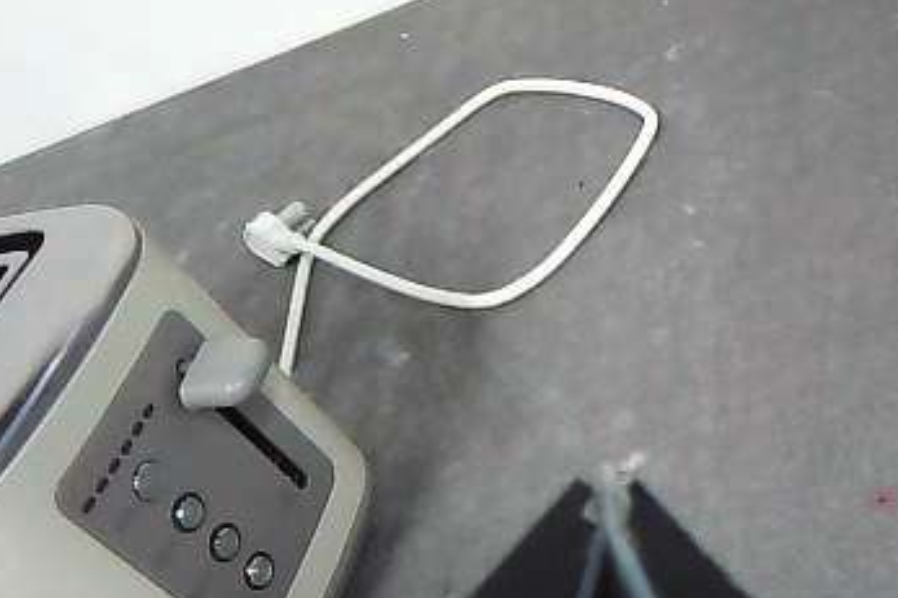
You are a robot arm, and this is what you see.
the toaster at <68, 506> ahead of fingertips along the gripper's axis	8.1 in
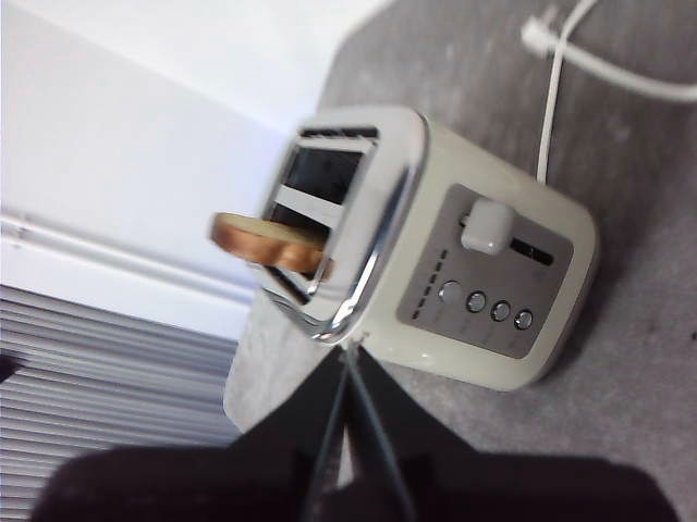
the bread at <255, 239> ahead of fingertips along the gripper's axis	7.2 in
